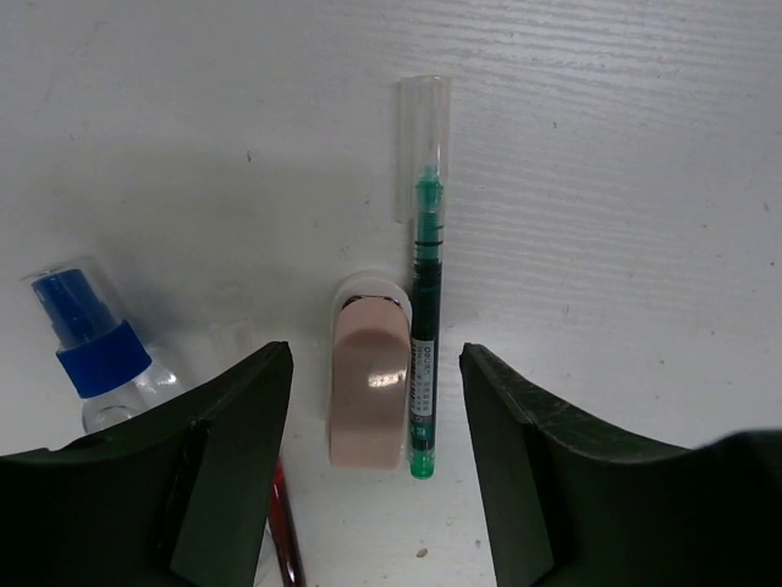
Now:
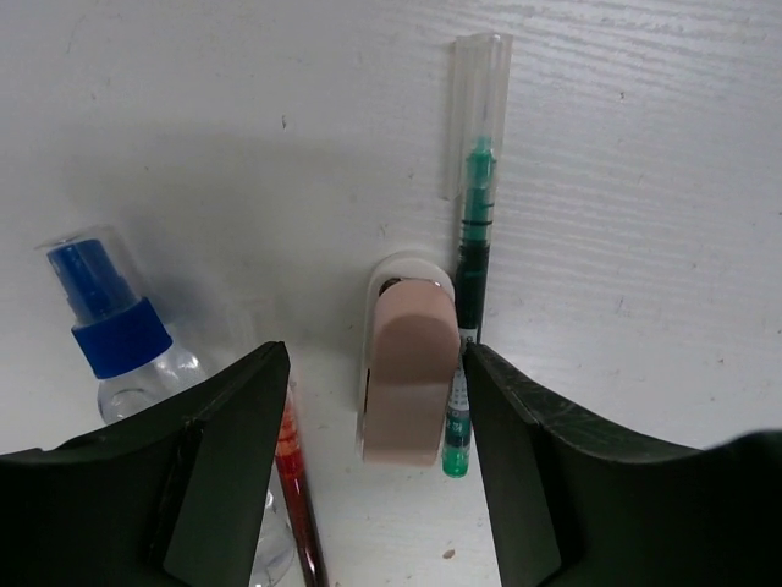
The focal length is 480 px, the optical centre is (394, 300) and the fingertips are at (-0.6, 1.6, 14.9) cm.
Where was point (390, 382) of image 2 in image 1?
[351, 392]
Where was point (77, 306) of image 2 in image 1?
[61, 331]
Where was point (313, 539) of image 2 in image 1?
[292, 543]
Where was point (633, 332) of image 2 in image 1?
[580, 337]
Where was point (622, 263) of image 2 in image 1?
[565, 275]
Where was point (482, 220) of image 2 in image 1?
[433, 241]
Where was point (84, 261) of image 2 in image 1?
[67, 289]
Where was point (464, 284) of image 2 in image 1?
[420, 299]
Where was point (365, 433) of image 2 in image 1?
[333, 440]
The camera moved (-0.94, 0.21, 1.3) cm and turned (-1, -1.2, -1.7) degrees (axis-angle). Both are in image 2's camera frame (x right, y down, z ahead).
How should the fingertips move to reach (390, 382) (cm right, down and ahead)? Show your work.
Same point in image 1: (351, 392)
Lens distortion: small
Corrected for the turn = (351, 392) rotated by (1, 1.2, 1.7) degrees = (359, 382)
Parallax in x = 359 − 390 = -31 px
Pixels from centre = 359 − 394 = -35 px
Depth = (focal length × move right − pixels from centre × move ahead) / parallax = (480 × (-0.94) − (-35) × 1.3) / (-31) = (-451.2 − (-45.5)) / (-31) = -405.7 / (-31) = 13.1 cm
Right of the camera = (x − centre x) × depth / focal length = (390 − 394) × 13.1 / 480 = -0.1 cm
Down from the camera = (y − centre y) × depth / focal length = (382 − 300) × 13.1 / 480 = 2.2 cm
From the fingertips = (right, down, depth) − fingertips = (-0.1, 2.2, 13.1) − (-0.6, 1.6, 14.9) = (0.5, 0.6, -1.8) cm
Between the fingers? maybe
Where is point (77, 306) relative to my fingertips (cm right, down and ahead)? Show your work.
Same point in image 1: (61, 331)
Lens distortion: small
Corrected for the turn = (61, 331) rotated by (1, 1.2, 1.7) degrees = (75, 313)
Parallax in y = 313 − 306 = 7 px, too small to triangulate
Depth by eye ≈ 13.3 cm
Right of the camera = (x − centre x) × depth / focal length = (77 − 394) × 13.3 / 480 = -8.8 cm
Down from the camera = (y − centre y) × depth / focal length = (306 − 300) × 13.3 / 480 = 0.2 cm
From the fingertips = (right, down, depth) − fingertips = (-8.8, 0.2, 13.3) − (-0.6, 1.6, 14.9) = (-8.2, -1.4, -1.6) cm
Between the fingers? no
